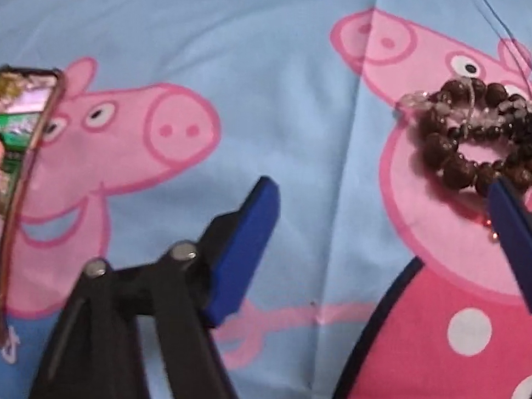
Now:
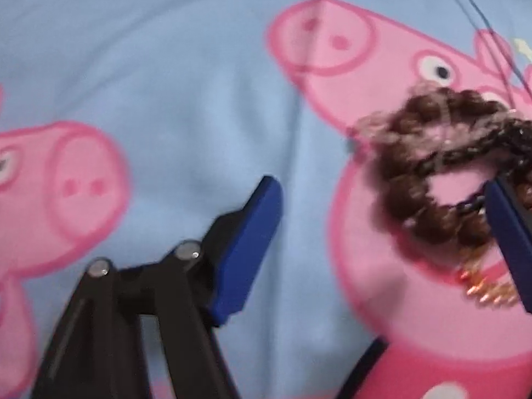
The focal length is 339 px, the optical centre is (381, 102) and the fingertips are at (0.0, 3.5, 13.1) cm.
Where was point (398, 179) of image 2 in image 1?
[433, 134]
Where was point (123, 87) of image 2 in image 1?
[214, 64]
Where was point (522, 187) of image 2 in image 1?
out of view
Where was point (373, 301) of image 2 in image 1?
[413, 227]
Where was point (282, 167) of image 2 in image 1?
[345, 125]
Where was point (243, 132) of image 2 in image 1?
[313, 100]
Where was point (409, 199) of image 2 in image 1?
[442, 149]
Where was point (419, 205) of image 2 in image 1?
[450, 155]
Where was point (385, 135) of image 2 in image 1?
[423, 103]
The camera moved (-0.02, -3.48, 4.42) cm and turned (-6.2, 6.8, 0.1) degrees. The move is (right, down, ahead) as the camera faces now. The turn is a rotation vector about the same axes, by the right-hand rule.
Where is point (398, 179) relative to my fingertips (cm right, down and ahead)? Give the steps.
Match in image 1: (433, 134)
Lens distortion: small
With the camera's turn undone = (433, 134) rotated by (6.2, -6.8, -0.1) degrees = (392, 97)
Disparity in y = 97 - 179 = -82 px
Pixels from centre = 97 - 102 = -5 px
Depth = (focal length * move down - pixels from centre * move ahead) / disparity = (339 * (-3.48) - (-5) * 4.42) / (-82) = (-1179.72 - (-22.1)) / (-82) = -1157.62 / (-82) = 14.1 cm
Right of the camera = (x - centre x) * depth / focal length = (398 - 381) * 14.1 / 339 = 0.7 cm
Down from the camera = (y - centre y) * depth / focal length = (179 - 102) * 14.1 / 339 = 3.2 cm
Offset = (right, down, depth) - fingertips = (0.7, 3.2, 14.1) - (0.0, 3.5, 13.1) = (0.7, -0.3, 1.0) cm
Is that point where the fingertips would close? maybe
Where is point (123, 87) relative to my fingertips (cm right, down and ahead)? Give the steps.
Match in image 1: (214, 64)
Lens distortion: large, but it has little effect on this depth
With the camera's turn undone = (214, 64) rotated by (6.2, -6.8, -0.1) degrees = (157, 22)
Disparity in y = 22 - 87 = -65 px
Pixels from centre = 22 - 102 = -80 px
Depth = (focal length * move down - pixels from centre * move ahead) / disparity = (339 * (-3.48) - (-80) * 4.42) / (-65) = (-1179.72 - (-353.6)) / (-65) = -826.12 / (-65) = 12.7 cm
Right of the camera ~ -12.3 cm
Down from the camera ~ -0.7 cm
Offset = (right, down, depth) - fingertips = (-12.3, -0.7, 12.7) - (0.0, 3.5, 13.1) = (-12.3, -4.2, -0.4) cm
Is that point where the fingertips would close? no
